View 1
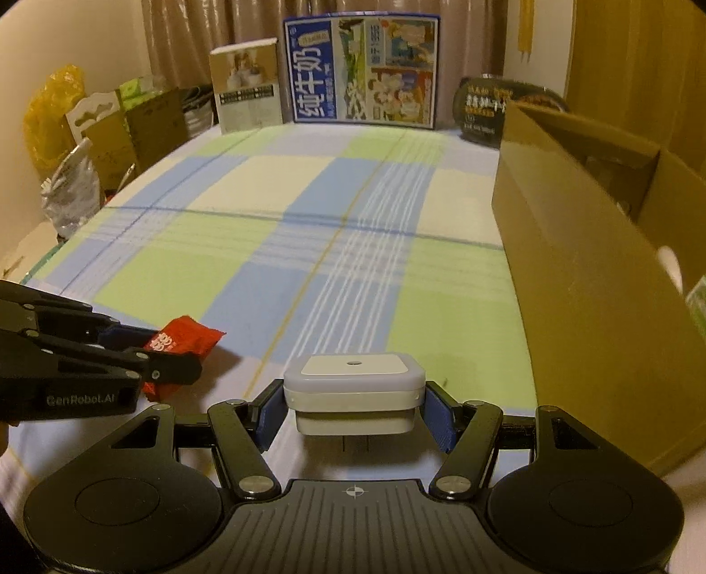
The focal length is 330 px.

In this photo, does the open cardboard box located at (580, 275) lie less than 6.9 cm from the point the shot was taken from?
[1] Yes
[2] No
[2] No
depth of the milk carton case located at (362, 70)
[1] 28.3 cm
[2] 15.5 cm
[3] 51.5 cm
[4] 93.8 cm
[3] 51.5 cm
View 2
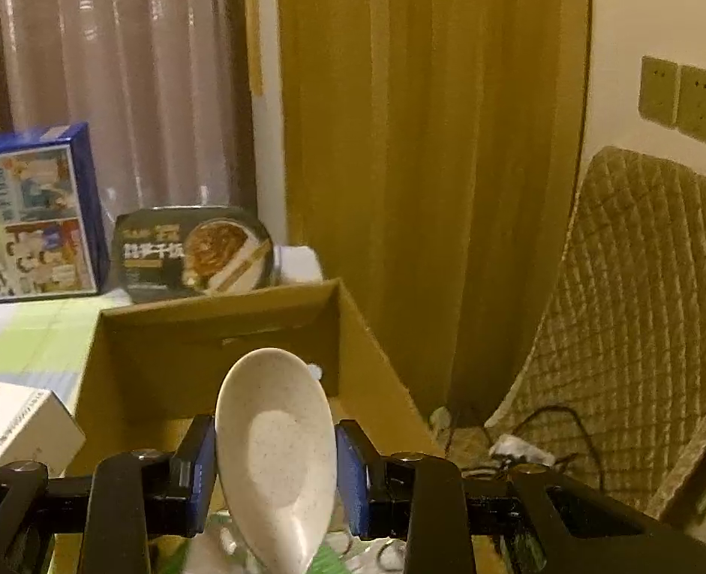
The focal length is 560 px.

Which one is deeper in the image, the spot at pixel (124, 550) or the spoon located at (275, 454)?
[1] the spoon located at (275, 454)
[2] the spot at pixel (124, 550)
[1] the spoon located at (275, 454)
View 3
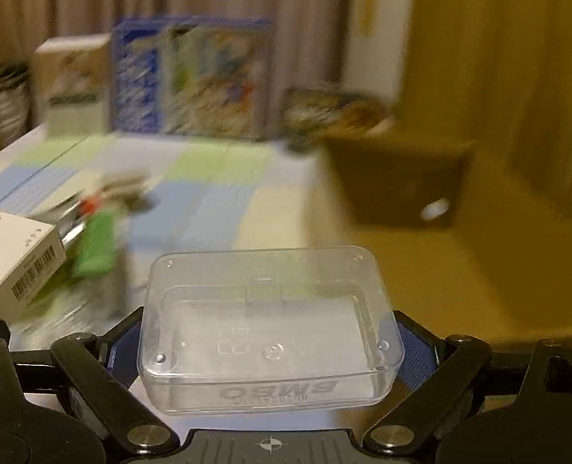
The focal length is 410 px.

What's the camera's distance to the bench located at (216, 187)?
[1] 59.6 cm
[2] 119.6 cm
[1] 59.6 cm
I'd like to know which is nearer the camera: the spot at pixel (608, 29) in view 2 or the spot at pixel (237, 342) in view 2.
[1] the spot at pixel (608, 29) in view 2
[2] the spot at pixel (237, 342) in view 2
[2] the spot at pixel (237, 342) in view 2
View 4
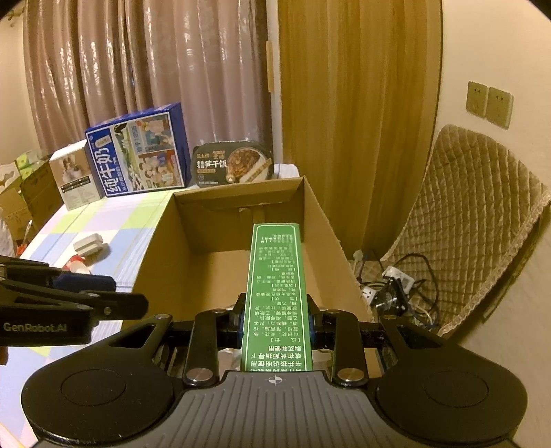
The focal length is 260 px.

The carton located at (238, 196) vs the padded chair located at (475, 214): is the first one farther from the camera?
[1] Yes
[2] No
[2] No
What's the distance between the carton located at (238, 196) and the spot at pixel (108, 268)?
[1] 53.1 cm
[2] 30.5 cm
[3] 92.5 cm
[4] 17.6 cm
[2] 30.5 cm
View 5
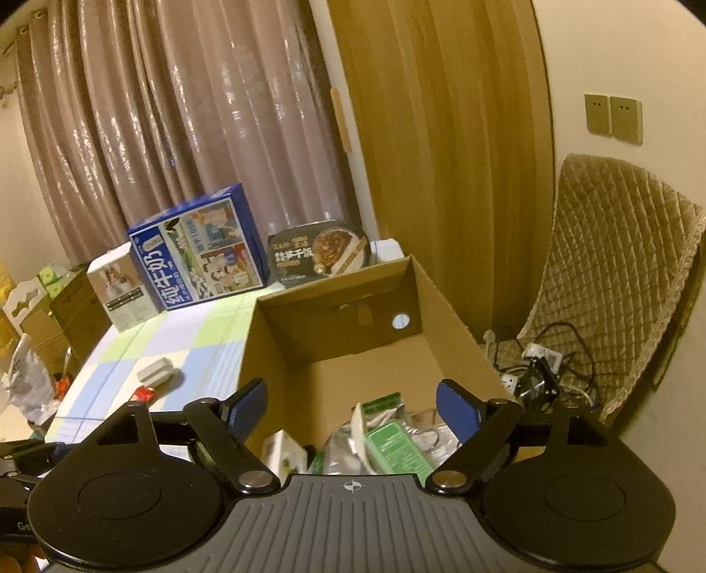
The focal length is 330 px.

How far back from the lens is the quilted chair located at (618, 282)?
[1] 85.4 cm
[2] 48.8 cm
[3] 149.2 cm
[2] 48.8 cm
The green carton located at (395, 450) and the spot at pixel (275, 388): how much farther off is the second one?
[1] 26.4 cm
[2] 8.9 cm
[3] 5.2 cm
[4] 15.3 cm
[4] 15.3 cm
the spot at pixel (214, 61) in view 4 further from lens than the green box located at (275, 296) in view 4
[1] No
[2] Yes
[2] Yes
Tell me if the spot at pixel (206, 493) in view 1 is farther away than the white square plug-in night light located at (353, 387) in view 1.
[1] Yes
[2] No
[2] No
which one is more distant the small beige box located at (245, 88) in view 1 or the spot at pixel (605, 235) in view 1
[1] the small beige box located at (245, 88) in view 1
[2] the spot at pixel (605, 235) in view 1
[1] the small beige box located at (245, 88) in view 1
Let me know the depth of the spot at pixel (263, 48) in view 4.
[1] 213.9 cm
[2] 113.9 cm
[2] 113.9 cm
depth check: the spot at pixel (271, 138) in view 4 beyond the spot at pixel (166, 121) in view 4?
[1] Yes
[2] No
[1] Yes
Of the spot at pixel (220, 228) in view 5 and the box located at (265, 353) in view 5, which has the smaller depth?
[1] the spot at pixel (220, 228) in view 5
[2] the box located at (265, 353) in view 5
[2] the box located at (265, 353) in view 5
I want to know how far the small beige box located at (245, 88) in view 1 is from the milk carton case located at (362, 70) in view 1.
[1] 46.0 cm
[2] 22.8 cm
[2] 22.8 cm
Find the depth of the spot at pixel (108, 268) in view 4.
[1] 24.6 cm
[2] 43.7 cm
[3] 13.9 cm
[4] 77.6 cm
[2] 43.7 cm
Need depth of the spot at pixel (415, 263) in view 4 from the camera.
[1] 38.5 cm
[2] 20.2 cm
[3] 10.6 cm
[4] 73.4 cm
[4] 73.4 cm
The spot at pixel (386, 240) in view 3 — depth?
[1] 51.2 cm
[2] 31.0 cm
[1] 51.2 cm
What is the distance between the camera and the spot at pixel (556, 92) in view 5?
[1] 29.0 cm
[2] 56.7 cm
[2] 56.7 cm
